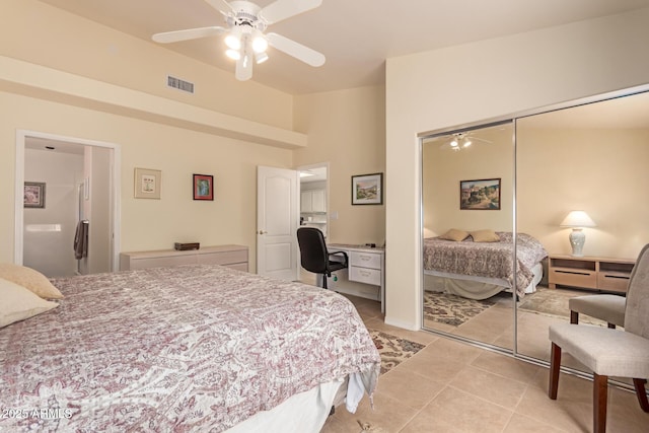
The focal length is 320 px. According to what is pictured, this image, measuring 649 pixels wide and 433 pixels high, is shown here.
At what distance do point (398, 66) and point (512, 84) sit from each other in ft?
3.96

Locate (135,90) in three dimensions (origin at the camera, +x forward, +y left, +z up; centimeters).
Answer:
(345, 207, 137)

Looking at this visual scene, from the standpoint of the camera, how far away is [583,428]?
1.78 metres

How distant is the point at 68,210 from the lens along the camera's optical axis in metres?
6.12

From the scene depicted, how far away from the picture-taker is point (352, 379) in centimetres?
183

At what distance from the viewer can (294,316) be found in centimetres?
152

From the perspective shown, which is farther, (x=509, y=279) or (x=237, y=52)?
(x=509, y=279)

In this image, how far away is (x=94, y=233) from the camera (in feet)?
14.7

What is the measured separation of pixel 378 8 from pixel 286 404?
295cm

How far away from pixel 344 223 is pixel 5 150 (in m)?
3.80

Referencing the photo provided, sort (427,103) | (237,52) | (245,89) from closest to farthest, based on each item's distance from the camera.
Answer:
(237,52)
(427,103)
(245,89)

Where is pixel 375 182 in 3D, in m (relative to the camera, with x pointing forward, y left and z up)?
(4.36, -0.71, 0.48)

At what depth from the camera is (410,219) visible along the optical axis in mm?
3350

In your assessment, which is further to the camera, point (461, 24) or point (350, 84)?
point (350, 84)

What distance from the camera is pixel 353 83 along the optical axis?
4.39 m

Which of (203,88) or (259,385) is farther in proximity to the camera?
(203,88)

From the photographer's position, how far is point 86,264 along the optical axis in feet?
15.9

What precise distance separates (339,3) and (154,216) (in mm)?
3117

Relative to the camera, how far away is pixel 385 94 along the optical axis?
12.6 ft

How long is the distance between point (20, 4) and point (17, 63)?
2.35ft

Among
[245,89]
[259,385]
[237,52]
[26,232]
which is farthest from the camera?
[26,232]

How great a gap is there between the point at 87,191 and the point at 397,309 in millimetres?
5046

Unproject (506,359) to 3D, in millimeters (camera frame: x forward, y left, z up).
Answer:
(2664, -1538, -1208)
